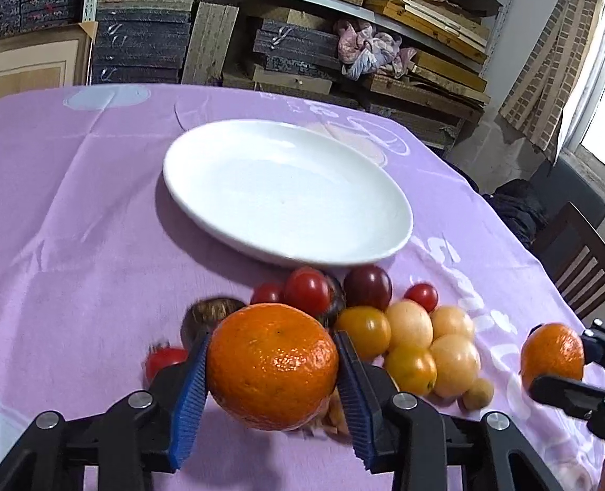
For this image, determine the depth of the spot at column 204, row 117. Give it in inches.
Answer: 17.7 inches.
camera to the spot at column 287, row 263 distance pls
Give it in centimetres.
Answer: 23.4 centimetres.
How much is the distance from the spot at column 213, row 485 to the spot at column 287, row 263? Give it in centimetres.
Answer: 15.6 centimetres.
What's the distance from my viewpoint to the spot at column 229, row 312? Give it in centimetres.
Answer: 18.7 centimetres.
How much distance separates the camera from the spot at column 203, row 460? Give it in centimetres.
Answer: 13.6 centimetres.
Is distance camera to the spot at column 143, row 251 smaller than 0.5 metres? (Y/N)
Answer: Y.
